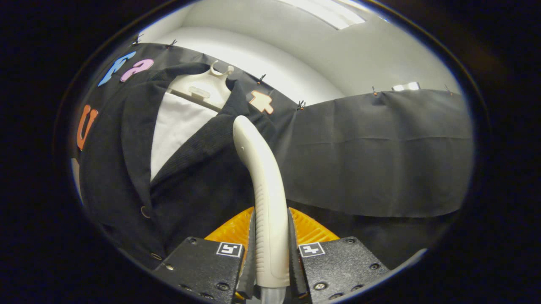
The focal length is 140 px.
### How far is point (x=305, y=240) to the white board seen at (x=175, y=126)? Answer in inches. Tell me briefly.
Around 8.9 inches, point to point.

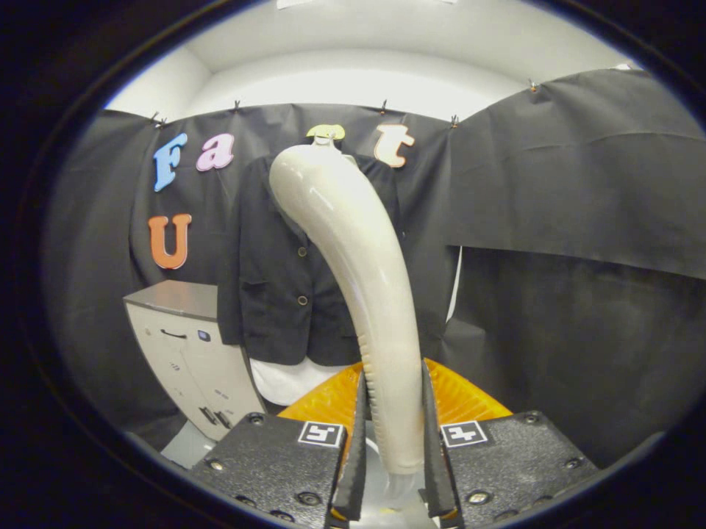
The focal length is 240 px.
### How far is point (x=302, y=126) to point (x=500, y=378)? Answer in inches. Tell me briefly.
Around 60.9 inches, point to point.

